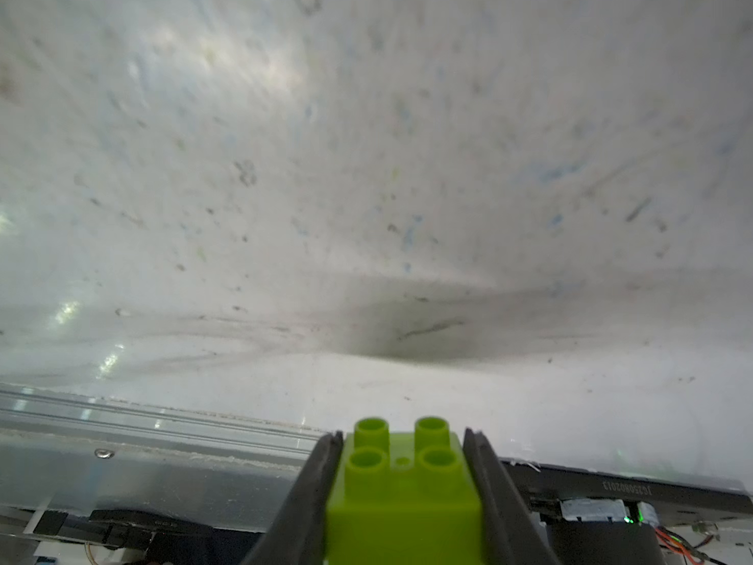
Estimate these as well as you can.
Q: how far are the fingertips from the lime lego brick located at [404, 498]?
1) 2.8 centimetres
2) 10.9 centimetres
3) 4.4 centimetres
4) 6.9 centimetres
1) 2.8 centimetres
